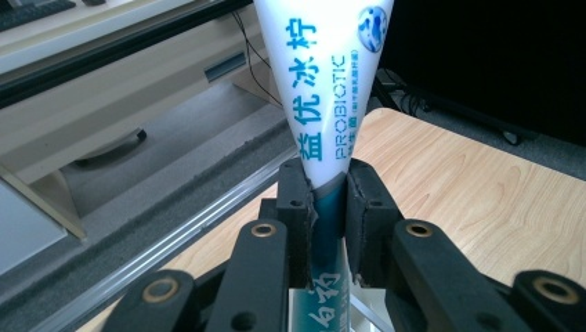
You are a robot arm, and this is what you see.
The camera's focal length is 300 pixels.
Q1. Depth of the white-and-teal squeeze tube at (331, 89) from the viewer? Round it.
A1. 0.08 meters

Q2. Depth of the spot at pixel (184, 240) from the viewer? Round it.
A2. 1.20 meters

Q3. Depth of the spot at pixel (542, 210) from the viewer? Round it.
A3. 0.35 meters

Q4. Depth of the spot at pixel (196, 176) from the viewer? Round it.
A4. 1.44 meters

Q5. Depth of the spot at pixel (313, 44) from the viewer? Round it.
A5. 0.07 meters

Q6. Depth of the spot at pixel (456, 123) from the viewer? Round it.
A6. 1.40 meters

